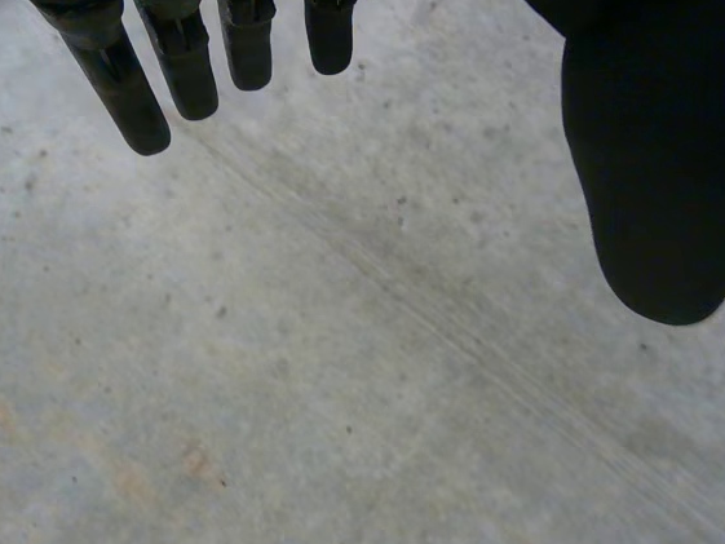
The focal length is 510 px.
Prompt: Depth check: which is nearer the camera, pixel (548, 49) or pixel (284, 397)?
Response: Pixel (284, 397), it seems.

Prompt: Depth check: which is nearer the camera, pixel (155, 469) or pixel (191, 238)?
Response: Pixel (155, 469), it seems.

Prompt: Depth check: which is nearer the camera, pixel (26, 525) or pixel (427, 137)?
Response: Pixel (26, 525), it seems.

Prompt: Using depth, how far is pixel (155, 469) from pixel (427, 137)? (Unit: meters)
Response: That's roughly 0.44 meters.

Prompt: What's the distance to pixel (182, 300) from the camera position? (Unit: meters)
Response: The depth is 0.51 meters.

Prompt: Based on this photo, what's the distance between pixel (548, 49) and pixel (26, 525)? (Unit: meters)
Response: Roughly 0.73 meters in a straight line.

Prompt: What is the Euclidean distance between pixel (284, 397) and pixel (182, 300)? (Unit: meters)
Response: Roughly 0.15 meters in a straight line.

